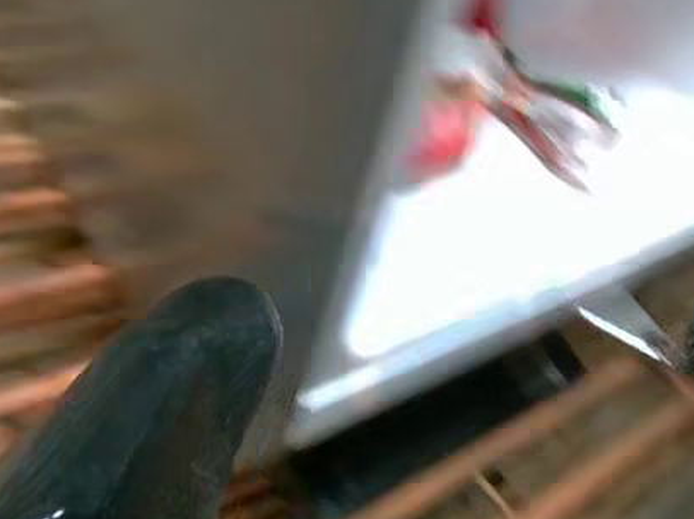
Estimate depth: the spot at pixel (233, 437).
90 millimetres.
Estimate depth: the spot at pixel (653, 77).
469 millimetres.
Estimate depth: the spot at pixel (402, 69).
131 millimetres.
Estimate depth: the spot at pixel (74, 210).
304 millimetres.
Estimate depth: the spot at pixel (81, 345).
270 millimetres.
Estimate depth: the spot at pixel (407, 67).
132 millimetres.
